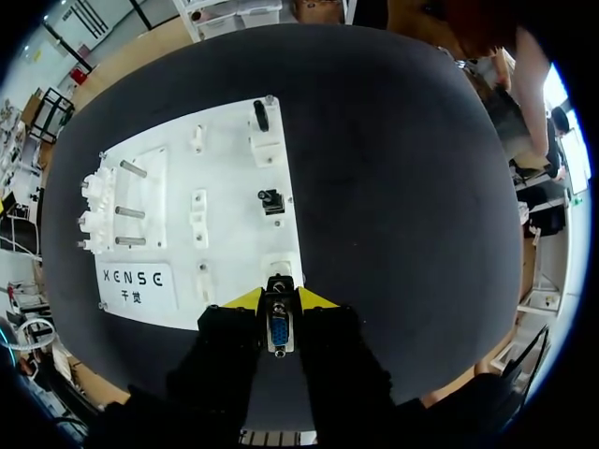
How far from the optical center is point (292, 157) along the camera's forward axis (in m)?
0.200

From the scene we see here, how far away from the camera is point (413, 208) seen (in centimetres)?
19.0

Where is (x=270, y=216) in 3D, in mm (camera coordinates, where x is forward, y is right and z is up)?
(184, -17, 2)

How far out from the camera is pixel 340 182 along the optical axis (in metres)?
0.196

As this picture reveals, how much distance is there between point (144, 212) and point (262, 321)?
0.189m

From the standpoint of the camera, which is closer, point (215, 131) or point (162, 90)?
point (215, 131)

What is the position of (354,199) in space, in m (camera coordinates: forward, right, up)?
(0.193, 0.067, 0.019)

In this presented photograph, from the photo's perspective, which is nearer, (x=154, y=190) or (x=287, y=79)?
(x=154, y=190)

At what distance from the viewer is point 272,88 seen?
213 millimetres

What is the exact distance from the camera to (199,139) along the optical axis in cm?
18.6

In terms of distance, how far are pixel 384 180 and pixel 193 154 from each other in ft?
0.696

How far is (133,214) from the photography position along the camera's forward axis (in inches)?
6.40

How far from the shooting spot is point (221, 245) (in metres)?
0.182

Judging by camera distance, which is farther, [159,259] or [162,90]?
[162,90]

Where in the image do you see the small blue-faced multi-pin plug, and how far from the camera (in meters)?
(278, 331), 0.092 meters

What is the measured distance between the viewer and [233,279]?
17.8 centimetres

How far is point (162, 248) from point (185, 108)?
0.187 metres

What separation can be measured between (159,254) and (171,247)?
0.020m
